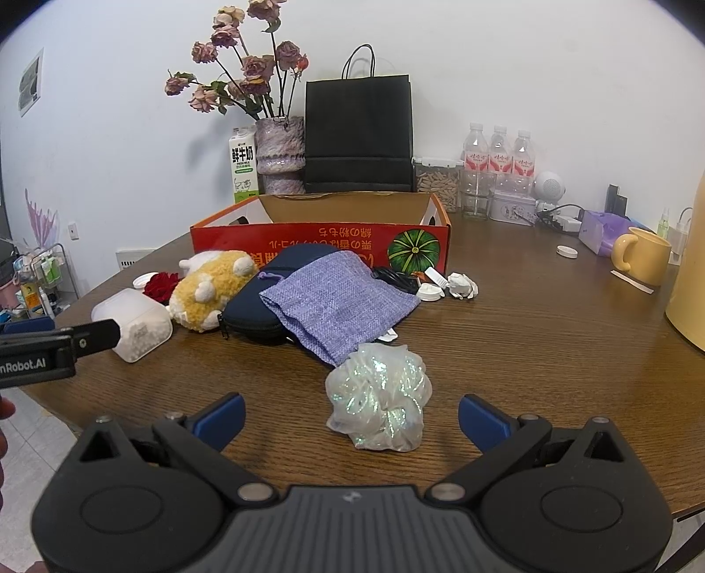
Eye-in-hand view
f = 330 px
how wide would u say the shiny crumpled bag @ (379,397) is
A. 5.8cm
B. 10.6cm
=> A
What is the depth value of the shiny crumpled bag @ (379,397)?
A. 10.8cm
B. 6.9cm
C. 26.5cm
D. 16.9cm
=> D
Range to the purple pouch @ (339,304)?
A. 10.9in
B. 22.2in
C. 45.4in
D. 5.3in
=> A
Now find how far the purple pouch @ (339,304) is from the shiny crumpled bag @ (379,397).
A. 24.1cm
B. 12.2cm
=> B
